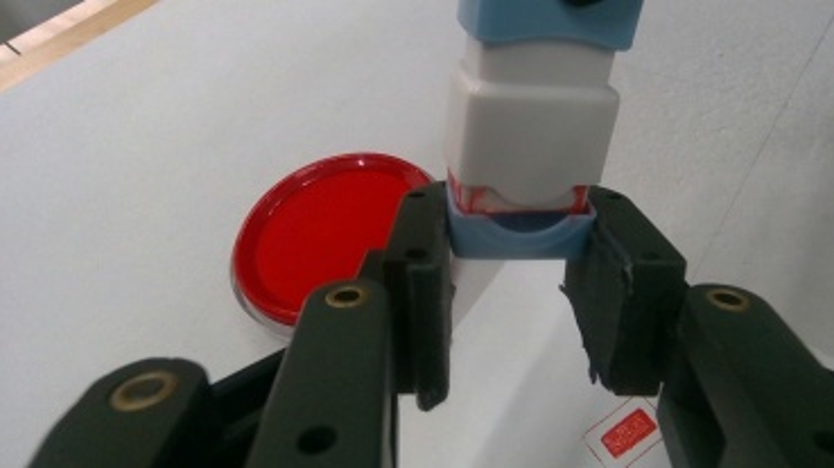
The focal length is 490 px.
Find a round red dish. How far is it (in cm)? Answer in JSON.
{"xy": [319, 220], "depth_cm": 18.1}
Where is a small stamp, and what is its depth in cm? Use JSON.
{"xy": [622, 435], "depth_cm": 13.5}
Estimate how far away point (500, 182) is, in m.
0.091
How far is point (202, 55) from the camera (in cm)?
28.8
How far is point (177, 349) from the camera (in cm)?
17.1
